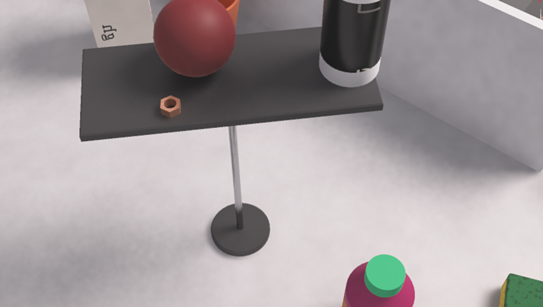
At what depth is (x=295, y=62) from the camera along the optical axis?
50.6cm

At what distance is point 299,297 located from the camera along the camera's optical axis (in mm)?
639

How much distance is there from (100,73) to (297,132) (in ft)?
0.96

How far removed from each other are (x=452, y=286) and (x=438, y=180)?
11.7 cm

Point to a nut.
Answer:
[170,102]

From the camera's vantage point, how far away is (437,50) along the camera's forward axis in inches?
27.39

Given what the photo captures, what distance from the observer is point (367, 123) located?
758 mm

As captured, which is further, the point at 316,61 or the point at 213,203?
the point at 213,203

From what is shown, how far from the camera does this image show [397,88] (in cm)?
77.2

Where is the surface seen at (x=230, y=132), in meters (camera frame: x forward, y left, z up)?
(0.548, 0.032, 0.017)

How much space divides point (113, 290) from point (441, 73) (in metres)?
0.39

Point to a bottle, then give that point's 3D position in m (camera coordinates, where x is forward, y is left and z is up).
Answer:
[379, 284], at (0.524, -0.081, -0.099)

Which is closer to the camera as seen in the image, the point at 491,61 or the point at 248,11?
the point at 491,61

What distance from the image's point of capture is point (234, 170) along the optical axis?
1.939 feet

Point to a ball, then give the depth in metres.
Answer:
[194,36], 0.455 metres

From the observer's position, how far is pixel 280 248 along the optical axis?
66.9cm

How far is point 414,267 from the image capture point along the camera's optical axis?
65.6 centimetres

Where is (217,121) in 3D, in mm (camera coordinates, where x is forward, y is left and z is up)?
(476, 37, 22)

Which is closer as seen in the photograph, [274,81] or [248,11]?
[274,81]

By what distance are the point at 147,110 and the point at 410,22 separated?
324 millimetres
